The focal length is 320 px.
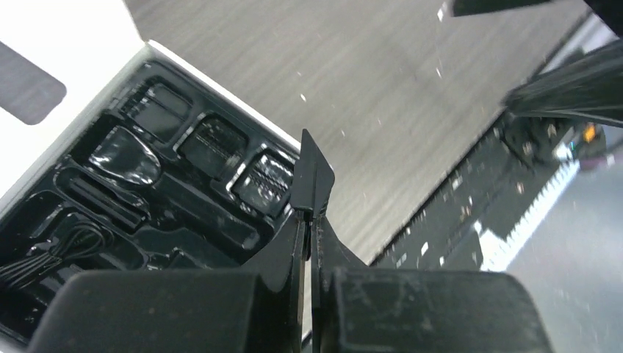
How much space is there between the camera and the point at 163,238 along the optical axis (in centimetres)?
27.5

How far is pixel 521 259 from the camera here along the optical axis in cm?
40.4

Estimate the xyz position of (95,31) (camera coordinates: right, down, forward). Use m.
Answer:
(-0.193, -0.130, 0.279)

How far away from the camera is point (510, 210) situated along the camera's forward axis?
40.8 cm

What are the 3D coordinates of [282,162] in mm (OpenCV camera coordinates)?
(-28, -14, 306)

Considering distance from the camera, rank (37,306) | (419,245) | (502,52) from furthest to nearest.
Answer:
(502,52), (419,245), (37,306)

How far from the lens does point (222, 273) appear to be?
3.3 centimetres

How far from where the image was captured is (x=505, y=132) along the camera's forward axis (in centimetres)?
41.6

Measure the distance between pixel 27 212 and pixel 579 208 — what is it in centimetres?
63.1

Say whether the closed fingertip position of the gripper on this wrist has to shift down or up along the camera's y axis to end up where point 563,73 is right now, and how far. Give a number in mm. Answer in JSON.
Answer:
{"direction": "up", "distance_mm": 58}

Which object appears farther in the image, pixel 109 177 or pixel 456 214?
pixel 456 214

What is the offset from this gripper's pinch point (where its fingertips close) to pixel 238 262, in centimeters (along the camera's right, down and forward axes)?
(-6.3, 5.9, 13.8)

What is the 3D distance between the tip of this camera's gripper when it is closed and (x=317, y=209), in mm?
25

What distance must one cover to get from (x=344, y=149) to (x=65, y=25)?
292mm

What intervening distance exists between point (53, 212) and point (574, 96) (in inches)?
14.42

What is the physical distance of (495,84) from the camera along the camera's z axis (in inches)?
16.98

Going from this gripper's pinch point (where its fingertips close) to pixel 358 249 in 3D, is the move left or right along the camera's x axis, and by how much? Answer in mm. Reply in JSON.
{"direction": "right", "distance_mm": 57}

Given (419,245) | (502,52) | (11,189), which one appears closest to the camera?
(11,189)

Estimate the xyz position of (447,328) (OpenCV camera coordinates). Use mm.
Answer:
(13, 14, 30)

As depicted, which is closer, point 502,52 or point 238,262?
point 238,262

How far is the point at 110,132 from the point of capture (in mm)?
288

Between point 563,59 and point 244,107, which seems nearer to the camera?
point 244,107

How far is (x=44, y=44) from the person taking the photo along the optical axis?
27.3 centimetres

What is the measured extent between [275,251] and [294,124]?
0.287 meters

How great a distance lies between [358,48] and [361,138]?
11.5 centimetres

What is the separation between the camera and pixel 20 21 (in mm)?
274

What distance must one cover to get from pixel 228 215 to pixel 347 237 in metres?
0.137
